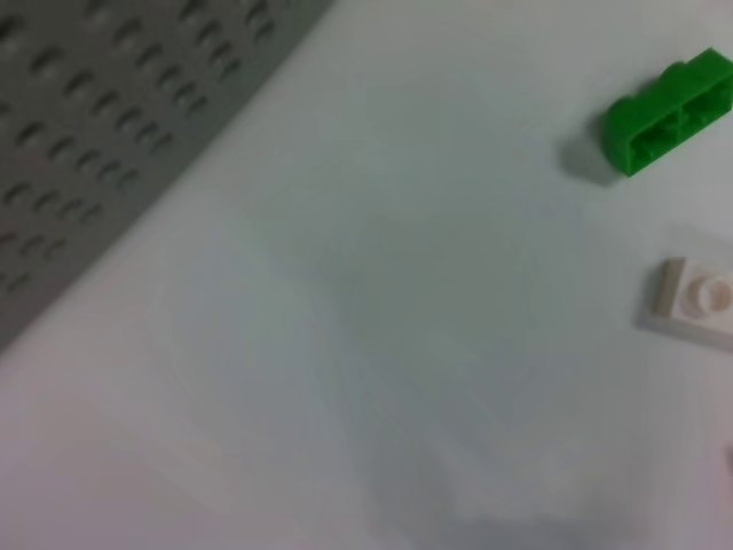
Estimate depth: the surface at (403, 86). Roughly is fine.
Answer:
18 cm
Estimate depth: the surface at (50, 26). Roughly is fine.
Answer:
8 cm
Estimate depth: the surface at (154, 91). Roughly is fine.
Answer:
12 cm
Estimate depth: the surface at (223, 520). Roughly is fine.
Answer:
18 cm
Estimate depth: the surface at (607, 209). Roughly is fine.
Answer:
18 cm
